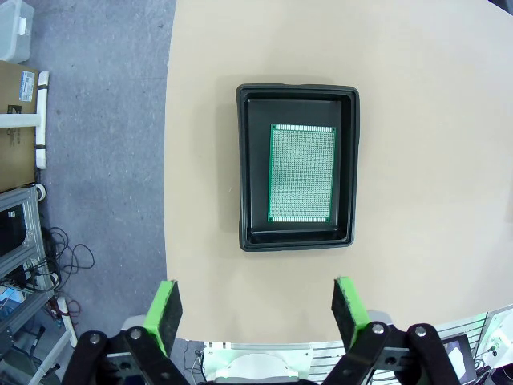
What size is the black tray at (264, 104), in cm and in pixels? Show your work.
Real size ≈ 18.8 cm
Edges: (297, 86), (297, 249)
Apparent size = 249 - 86 = 163 px
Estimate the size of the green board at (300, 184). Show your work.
Real size ≈ 11.9 cm
Edges: (299, 221), (303, 125)
Apparent size = sqrt((303 - 299)^2 + (221 - 125)^2) = 96 px
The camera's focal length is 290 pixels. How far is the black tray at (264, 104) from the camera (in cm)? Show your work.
Distance = focal length * real size / apparent size = 290 * 18.8 / 163 = 33.4 cm
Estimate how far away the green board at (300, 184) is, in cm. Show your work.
Distance = focal length * real size / apparent size = 290 * 11.9 / 96 = 35.9 cm
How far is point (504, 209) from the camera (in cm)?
37.7
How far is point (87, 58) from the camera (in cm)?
107.9
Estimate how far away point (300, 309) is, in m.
0.393
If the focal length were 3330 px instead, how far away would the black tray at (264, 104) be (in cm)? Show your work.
Distance = focal length * real size / apparent size = 3330 * 18.8 / 163 = 384.1 cm
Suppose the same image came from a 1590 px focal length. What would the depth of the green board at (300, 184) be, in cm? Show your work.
Distance = focal length * real size / apparent size = 1590 * 11.9 / 96 = 197.1 cm
